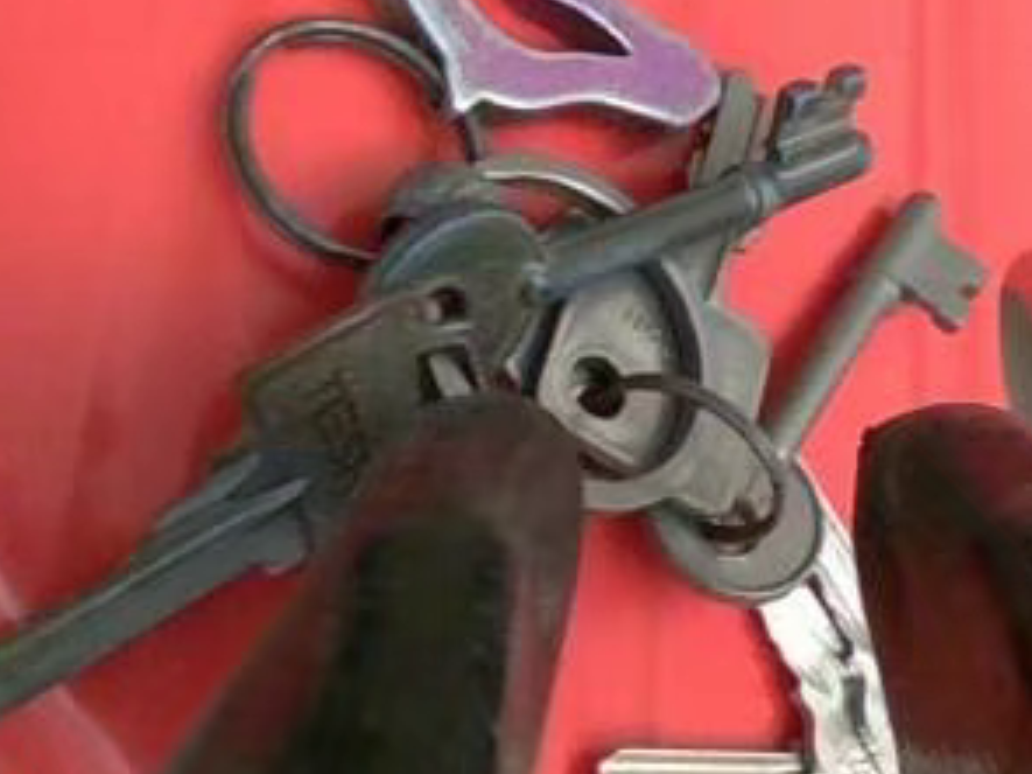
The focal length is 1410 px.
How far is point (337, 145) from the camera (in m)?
0.12
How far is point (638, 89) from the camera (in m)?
0.14
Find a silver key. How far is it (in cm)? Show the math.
Location: (348, 394)
Endpoints: (3, 713), (448, 309)
Size in pixels = √((448 - 3)² + (713 - 309)²) = 601 px
Physical size ≈ 4.4 cm
Depth = focal length · physical size / size in pixels = 1410 · 4.4 / 601 = 10.3 cm
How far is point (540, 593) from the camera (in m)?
0.09
